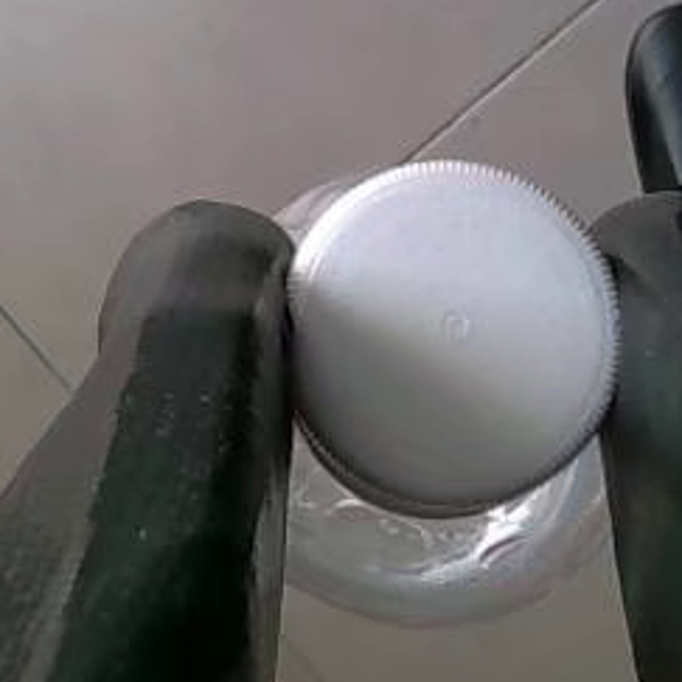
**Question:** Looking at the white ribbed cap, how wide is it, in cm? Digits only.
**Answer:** 2.4

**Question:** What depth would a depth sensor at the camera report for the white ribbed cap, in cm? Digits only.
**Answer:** 8.7

